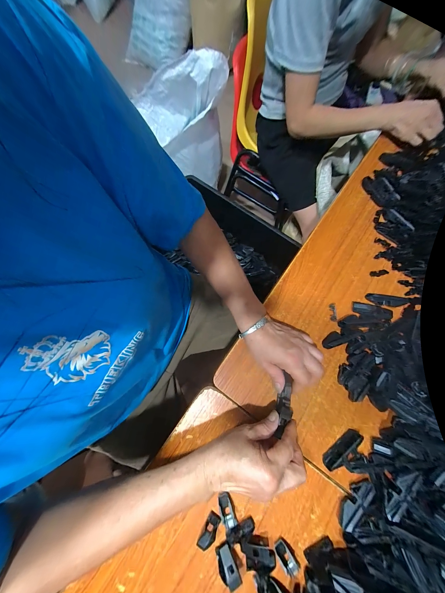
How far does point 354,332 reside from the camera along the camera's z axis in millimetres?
347

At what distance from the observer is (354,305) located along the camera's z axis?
0.372 metres

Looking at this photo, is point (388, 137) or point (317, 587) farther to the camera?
point (388, 137)

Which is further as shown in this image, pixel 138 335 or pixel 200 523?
pixel 200 523

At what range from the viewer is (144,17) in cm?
123.7

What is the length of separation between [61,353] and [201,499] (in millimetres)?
236

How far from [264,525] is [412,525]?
0.204m

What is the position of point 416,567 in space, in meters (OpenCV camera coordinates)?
(0.246, 0.344, 0.242)

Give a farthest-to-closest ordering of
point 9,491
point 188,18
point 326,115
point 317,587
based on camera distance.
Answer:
1. point 188,18
2. point 326,115
3. point 317,587
4. point 9,491

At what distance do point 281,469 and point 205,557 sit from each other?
0.647ft

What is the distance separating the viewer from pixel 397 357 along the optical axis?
1.069 ft

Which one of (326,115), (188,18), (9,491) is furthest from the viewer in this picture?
(188,18)

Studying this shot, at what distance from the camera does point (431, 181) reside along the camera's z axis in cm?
44.1

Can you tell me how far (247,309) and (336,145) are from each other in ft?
2.268

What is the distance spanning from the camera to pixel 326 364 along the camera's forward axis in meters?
0.345

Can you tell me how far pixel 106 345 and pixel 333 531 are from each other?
0.421 m

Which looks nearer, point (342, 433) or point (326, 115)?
point (342, 433)

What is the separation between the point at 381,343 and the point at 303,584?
370 mm

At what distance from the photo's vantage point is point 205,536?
0.911ft

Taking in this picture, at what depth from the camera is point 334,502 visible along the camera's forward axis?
292mm

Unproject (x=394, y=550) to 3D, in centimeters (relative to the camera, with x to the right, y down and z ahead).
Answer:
(23.9, 35.3, 26.5)

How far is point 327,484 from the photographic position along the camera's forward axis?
0.298 metres

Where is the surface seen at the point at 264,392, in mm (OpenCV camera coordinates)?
(72, 165, 329)
